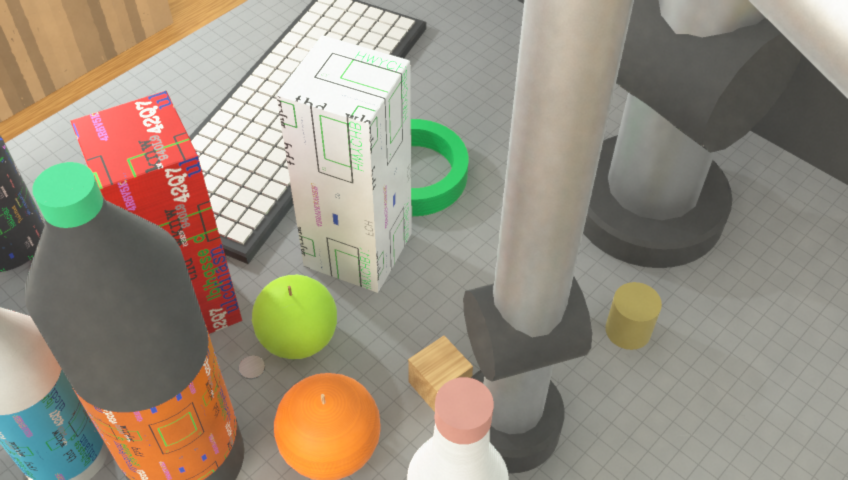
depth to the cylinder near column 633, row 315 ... 73.5 centimeters.
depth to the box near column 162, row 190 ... 62.9 centimeters.
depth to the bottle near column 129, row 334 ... 49.7 centimeters.
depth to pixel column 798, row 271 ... 81.6 centimeters.
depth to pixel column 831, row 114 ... 84.6 centimeters.
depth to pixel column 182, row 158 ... 61.8 centimeters.
